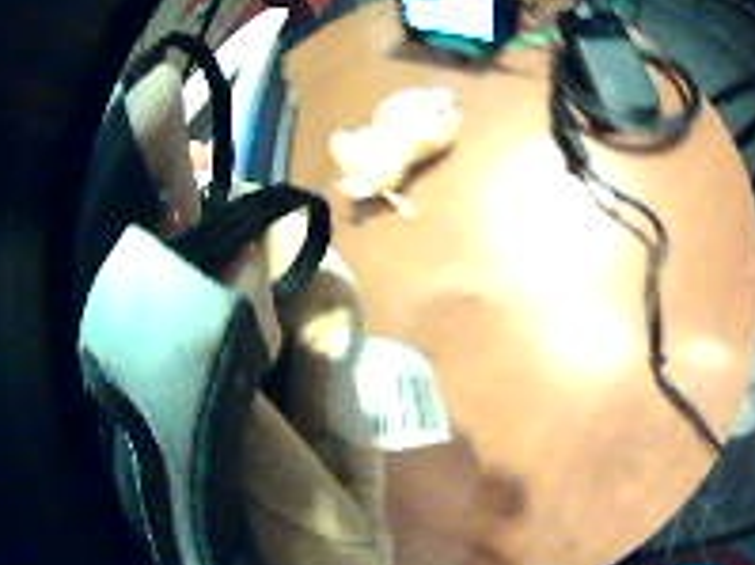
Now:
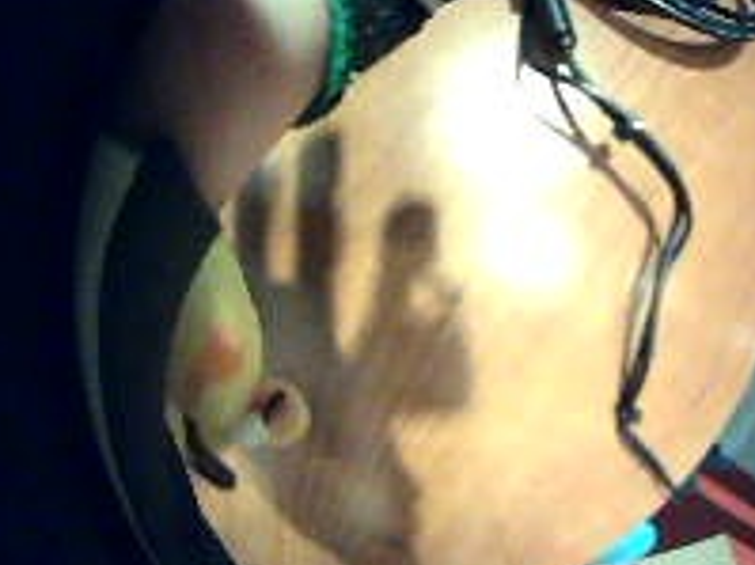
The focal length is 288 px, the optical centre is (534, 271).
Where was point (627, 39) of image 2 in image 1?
[619, 152]
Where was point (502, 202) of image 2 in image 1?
[567, 240]
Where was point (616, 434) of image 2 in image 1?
[653, 383]
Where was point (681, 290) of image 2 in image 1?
[675, 280]
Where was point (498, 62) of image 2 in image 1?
[557, 176]
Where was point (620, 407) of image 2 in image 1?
[652, 359]
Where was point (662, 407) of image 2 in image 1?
[684, 363]
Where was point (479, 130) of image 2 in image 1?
[553, 209]
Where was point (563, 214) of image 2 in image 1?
[598, 244]
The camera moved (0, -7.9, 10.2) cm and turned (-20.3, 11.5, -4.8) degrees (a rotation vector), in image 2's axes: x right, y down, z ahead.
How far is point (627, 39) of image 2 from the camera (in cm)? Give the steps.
Same point in image 1: (619, 152)
Lens distortion: too large to triangulate
Depth by eye ≈ 11.3 cm
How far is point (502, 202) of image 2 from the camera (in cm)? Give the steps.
Same point in image 1: (567, 240)
Lens distortion: small
With the camera's turn undone = (567, 240) rotated by (20.3, -11.5, 4.8) degrees = (516, 129)
Parallax in y = 129 - 202 = -73 px
Pixels from centre = 129 - 271 = -142 px
Depth = (focal length * move down - pixels from centre * move ahead) / parallax = (288 * (-7.9) - (-142) * 10.2) / (-73) = (-2275.2 - (-1448.4)) / (-73) = -826.8 / (-73) = 11.3 cm
